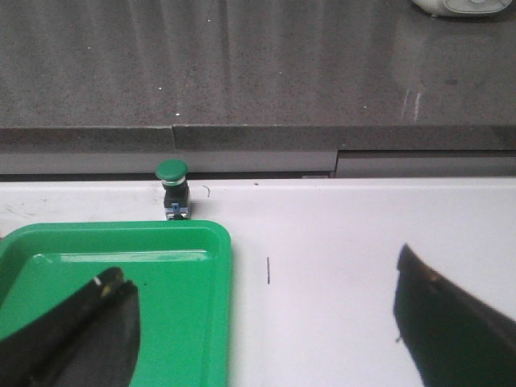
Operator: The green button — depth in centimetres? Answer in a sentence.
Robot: I'd estimate 47.9 centimetres.
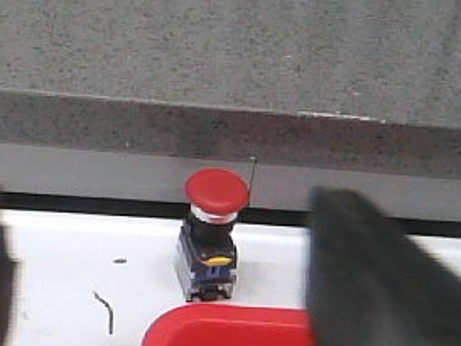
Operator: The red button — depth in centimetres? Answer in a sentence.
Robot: I'd estimate 49.2 centimetres.
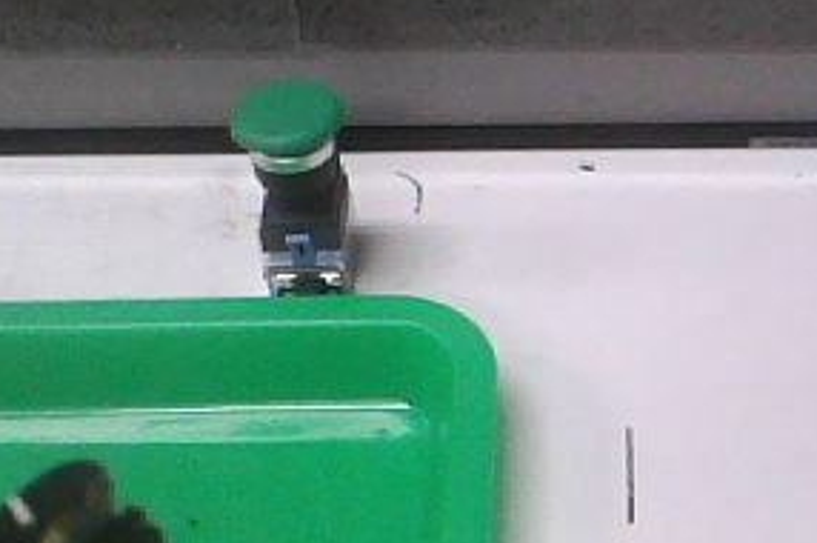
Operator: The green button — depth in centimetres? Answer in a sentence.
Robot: I'd estimate 47.9 centimetres.
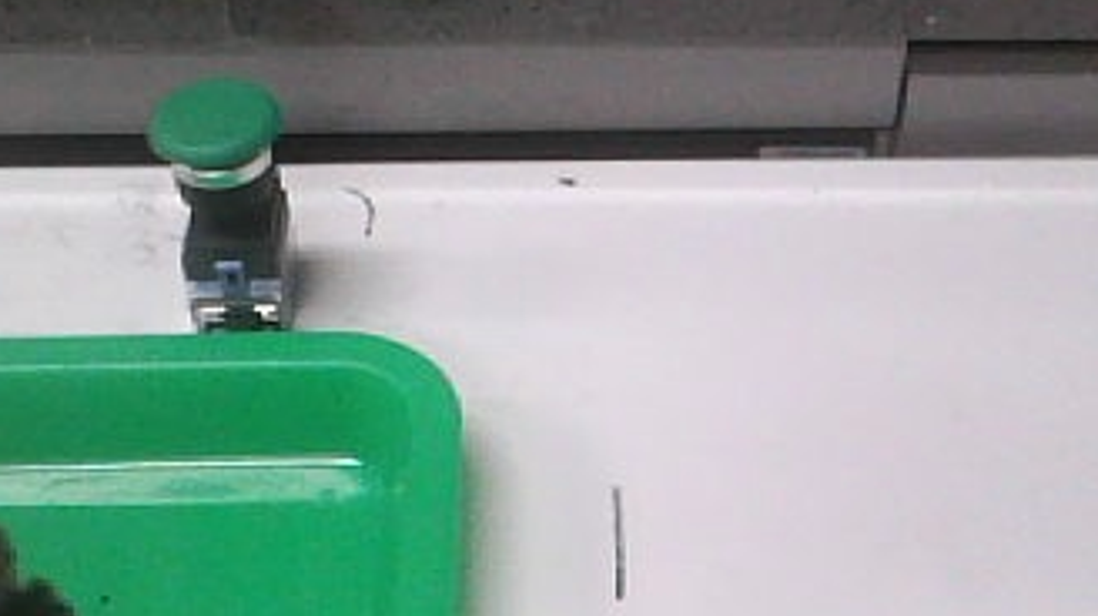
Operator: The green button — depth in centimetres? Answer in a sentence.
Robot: I'd estimate 47.9 centimetres.
